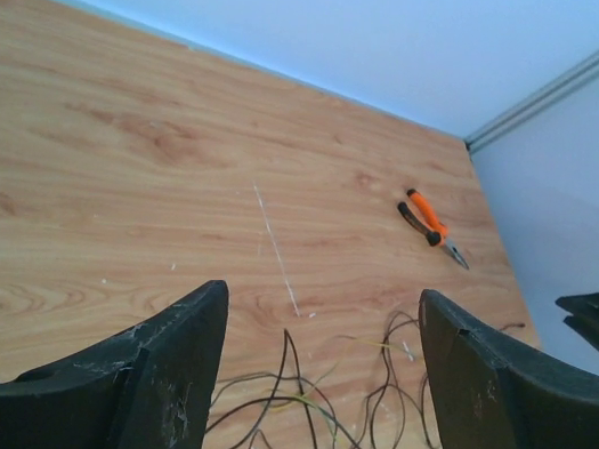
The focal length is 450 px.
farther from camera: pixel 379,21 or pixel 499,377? Pixel 379,21.
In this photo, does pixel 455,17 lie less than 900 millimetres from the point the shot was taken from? Yes.
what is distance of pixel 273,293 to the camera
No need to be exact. Roughly 487 millimetres.
